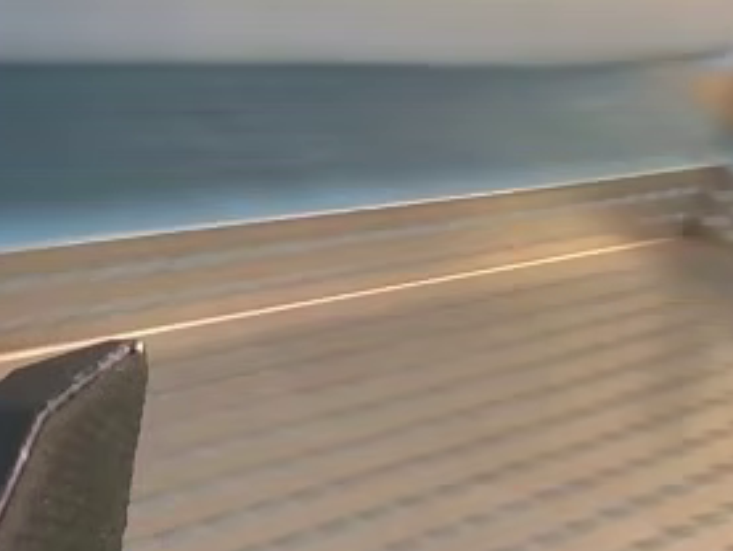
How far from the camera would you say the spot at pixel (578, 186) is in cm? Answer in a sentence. It's 48.6 cm away.
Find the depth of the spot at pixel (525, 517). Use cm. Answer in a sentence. Its depth is about 32.3 cm.
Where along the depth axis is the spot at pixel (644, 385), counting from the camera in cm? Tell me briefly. Roughly 40.6 cm.
